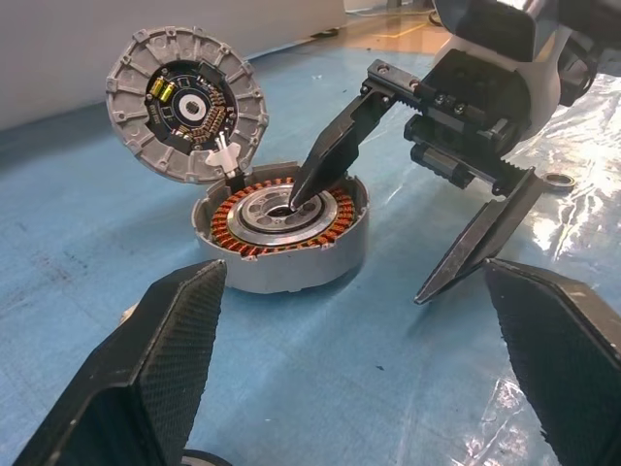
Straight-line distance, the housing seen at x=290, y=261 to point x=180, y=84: 128 millimeters.
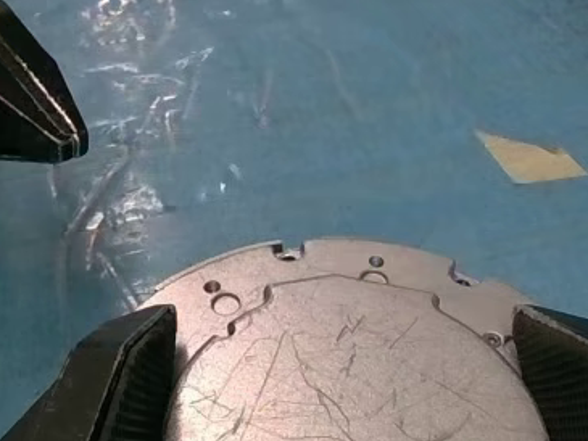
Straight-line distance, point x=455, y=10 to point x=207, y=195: 161 millimeters.
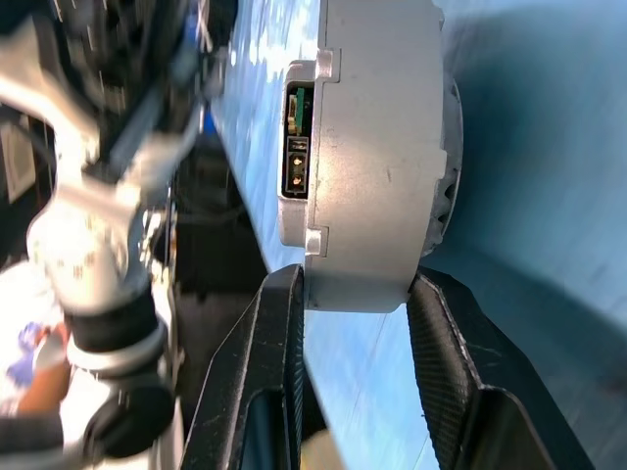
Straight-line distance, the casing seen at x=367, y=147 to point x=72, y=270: 212 millimeters.
